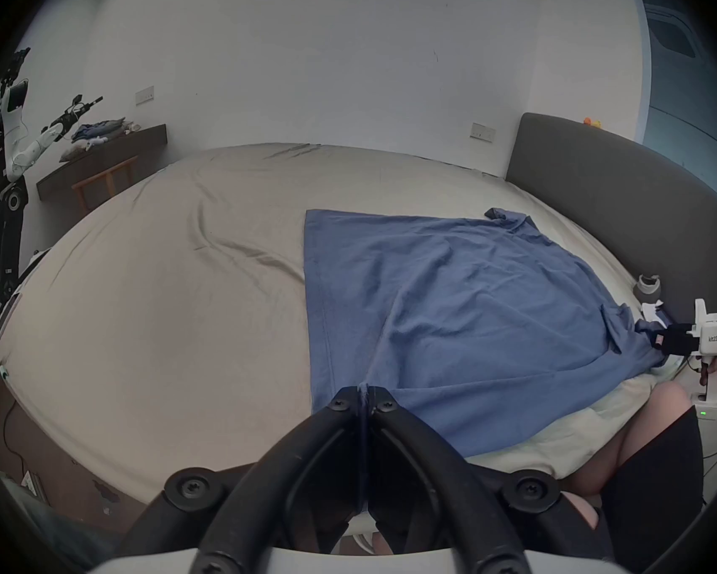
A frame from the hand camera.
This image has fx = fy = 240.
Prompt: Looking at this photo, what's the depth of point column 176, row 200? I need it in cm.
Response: 50.1 cm.

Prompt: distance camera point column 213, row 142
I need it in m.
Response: 1.091 m.

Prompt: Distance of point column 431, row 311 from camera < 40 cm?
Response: Yes.

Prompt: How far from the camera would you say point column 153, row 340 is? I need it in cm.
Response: 20.3 cm.

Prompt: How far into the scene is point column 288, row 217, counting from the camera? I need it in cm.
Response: 44.3 cm.

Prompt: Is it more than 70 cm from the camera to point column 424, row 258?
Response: No.

